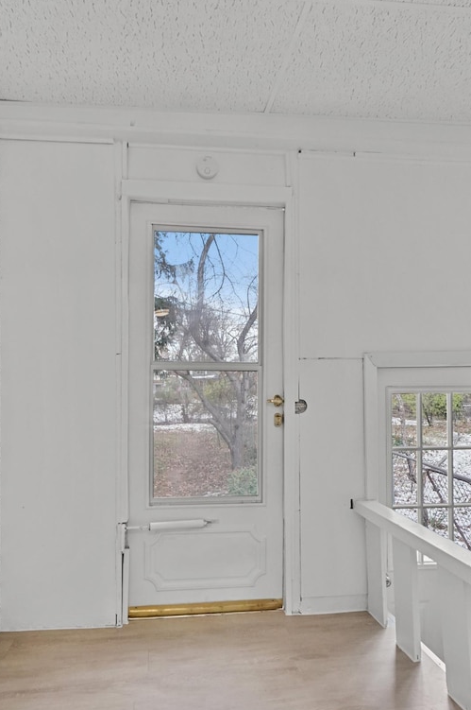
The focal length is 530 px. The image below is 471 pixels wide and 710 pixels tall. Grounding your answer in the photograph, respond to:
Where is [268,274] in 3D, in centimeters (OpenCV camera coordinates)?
(16, -39, 266)

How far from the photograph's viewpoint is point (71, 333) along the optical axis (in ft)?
7.98

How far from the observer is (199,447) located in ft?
8.42

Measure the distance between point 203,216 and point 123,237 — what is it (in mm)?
405

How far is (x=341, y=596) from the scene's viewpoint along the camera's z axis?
254 centimetres

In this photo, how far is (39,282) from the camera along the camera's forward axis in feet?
7.95

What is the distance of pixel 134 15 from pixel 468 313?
77.6 inches

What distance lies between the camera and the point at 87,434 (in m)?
2.41

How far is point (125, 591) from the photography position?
2.39 m

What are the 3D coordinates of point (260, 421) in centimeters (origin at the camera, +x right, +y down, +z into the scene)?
(12, 33, 262)

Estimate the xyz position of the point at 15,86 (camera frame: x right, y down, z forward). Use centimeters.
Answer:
(-92, -112, 227)

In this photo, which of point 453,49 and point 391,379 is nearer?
point 453,49

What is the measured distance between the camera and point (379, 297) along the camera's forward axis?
2674mm

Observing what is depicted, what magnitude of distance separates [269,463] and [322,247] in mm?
1083

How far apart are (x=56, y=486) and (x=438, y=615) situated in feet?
6.44

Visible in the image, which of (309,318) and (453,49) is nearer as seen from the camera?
(453,49)

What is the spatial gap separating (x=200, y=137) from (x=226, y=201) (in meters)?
0.31

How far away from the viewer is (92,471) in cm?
241

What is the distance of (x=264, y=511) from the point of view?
2.58m

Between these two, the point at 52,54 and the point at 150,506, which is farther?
the point at 150,506

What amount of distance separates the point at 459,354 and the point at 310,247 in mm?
905
